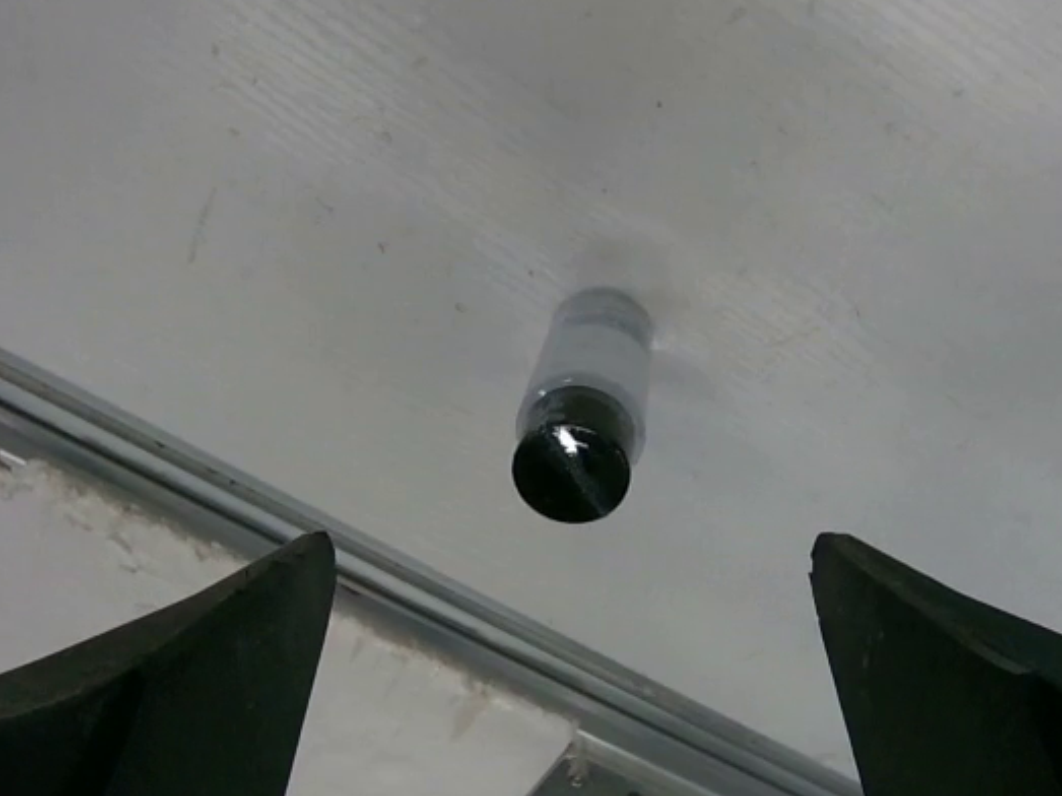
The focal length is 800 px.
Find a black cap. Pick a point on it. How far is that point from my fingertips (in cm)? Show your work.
Where the fingertips would meet: at (567, 555), depth ≈ 14.9 cm
Black cap: at (571, 470), depth ≈ 19.0 cm
Forward = object depth - fingertip depth = 19.0 - 14.9 = 4.1 cm
Right of the fingertips ≈ 0.0 cm
Down from the fingertips ≈ -1.4 cm
Distance = √(forward² + right² + down²) = √(4.1² + 0.0² + (-1.4)²) = 4.3 cm
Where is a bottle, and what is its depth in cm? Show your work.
Position in the image: (583, 403)
Edges: (524, 398), (643, 412)
Apparent span = √((643 - 524)² + (412 - 398)²) = 120 px
True span ≈ 3.1 cm
Depth = focal length · true span / apparent span = 800 · 3.1 / 120 = 20.7 cm
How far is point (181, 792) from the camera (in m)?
0.092
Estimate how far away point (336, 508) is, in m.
0.317
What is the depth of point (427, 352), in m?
0.280
